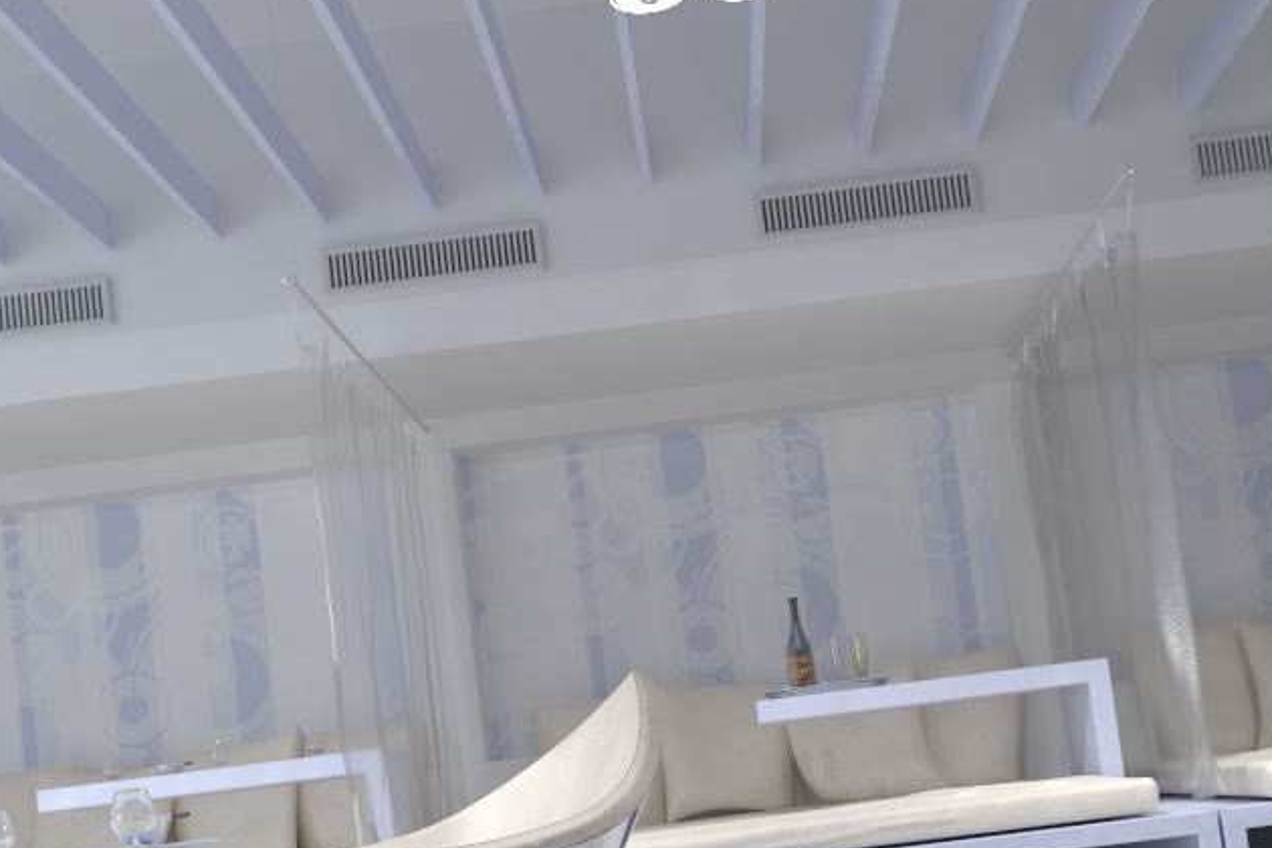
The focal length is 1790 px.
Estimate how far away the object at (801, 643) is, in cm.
563.0
